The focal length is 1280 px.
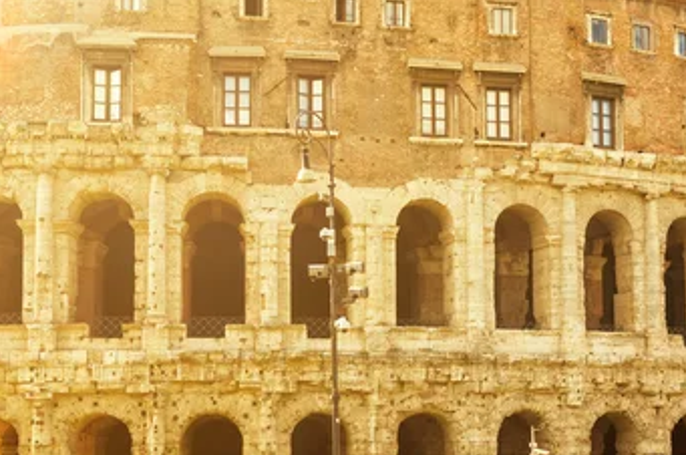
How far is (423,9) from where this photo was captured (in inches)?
1408

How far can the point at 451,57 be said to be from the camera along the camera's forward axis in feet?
117

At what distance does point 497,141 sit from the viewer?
35541mm

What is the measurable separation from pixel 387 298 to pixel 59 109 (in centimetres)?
1009

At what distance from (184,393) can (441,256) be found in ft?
28.4

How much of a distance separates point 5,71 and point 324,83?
852 cm

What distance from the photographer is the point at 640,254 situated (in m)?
36.8

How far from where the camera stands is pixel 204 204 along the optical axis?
36.8 metres

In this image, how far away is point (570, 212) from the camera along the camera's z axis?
35.7m

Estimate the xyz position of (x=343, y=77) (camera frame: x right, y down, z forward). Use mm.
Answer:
(7, -4107, 35124)

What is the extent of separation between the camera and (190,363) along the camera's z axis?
109ft

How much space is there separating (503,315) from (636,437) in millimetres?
5357

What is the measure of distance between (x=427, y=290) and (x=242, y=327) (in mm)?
6253

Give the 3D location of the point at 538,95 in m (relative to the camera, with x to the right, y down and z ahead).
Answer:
(5.54, -3.74, 36.02)

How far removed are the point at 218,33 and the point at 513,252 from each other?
35.9 feet

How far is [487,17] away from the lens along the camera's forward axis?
36095 millimetres

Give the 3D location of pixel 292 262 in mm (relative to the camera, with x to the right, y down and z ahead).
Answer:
(-1464, 1031, 37463)

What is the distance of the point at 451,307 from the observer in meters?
35.0
